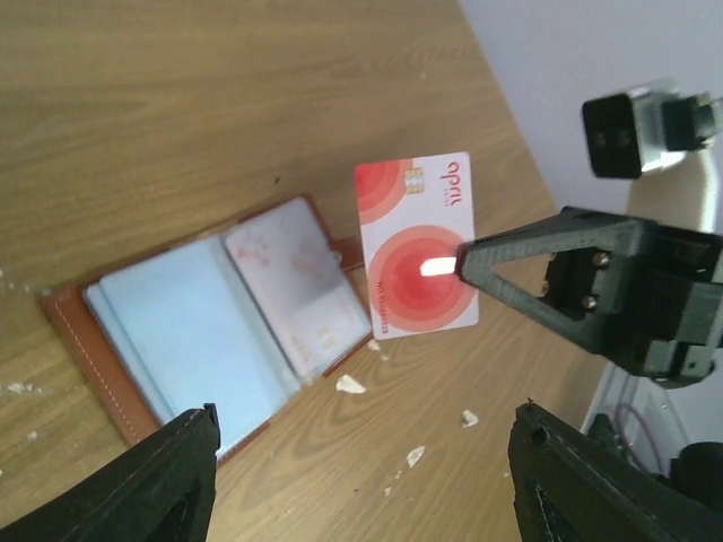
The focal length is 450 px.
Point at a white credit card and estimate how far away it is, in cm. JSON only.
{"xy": [415, 202], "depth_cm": 20.3}
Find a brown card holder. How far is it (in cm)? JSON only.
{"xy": [71, 316], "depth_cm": 18.5}
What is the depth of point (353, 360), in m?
0.280
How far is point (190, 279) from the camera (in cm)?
21.5
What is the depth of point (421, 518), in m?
0.282
